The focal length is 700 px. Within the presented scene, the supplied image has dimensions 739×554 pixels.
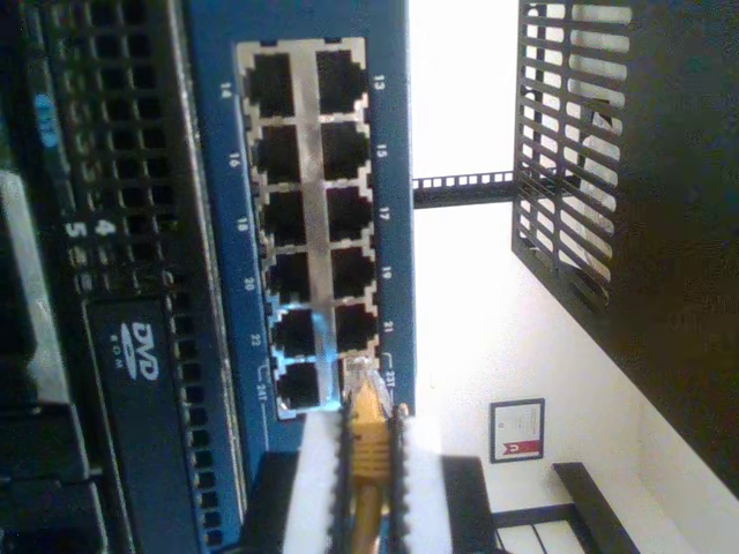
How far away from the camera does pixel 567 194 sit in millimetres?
488

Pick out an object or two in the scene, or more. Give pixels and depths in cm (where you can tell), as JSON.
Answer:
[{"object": "yellow cable", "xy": [368, 436]}, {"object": "port block", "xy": [306, 231], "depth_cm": 15.6}]

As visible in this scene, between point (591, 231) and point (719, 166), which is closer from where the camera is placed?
point (719, 166)

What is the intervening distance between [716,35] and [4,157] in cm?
28.3

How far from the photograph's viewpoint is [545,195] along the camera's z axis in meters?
0.54

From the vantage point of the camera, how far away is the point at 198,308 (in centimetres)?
15.0

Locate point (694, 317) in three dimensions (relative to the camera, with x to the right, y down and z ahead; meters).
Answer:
(0.151, 0.021, 0.337)

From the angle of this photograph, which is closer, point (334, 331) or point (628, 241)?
point (334, 331)

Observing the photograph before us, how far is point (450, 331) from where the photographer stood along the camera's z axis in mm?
4145

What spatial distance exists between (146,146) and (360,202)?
0.05m

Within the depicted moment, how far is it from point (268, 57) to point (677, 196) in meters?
0.26

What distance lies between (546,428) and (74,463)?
15.156ft

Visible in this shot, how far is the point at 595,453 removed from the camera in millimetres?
4630

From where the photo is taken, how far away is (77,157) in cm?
13.3

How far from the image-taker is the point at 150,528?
0.554 feet

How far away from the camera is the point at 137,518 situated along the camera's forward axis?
0.17m

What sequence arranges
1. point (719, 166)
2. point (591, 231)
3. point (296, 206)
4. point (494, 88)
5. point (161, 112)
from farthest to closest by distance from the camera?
1. point (494, 88)
2. point (591, 231)
3. point (719, 166)
4. point (296, 206)
5. point (161, 112)

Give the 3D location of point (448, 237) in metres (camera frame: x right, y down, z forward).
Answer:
(0.349, -0.186, 3.464)
